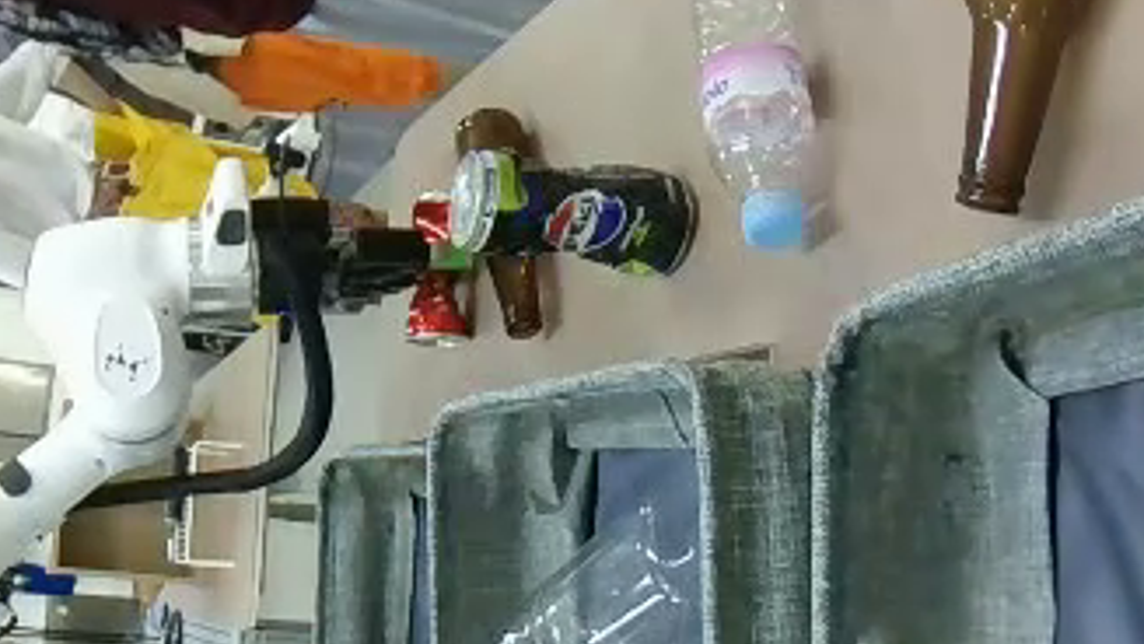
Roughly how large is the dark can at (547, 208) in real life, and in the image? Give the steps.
Physical size ≈ 13.9 cm
Edges: (451, 196), (694, 227)
Size in the image = √((694 - 451)² + (227 - 196)²) = 245 px
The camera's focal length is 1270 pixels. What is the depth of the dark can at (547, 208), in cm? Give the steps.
Distance = focal length · physical size / size in the image = 1270 · 13.9 / 245 = 72.1 cm
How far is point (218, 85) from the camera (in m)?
2.534
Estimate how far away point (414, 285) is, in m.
1.039
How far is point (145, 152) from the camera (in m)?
2.533
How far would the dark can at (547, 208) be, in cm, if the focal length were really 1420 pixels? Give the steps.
Distance = focal length · physical size / size in the image = 1420 · 13.9 / 245 = 80.6 cm
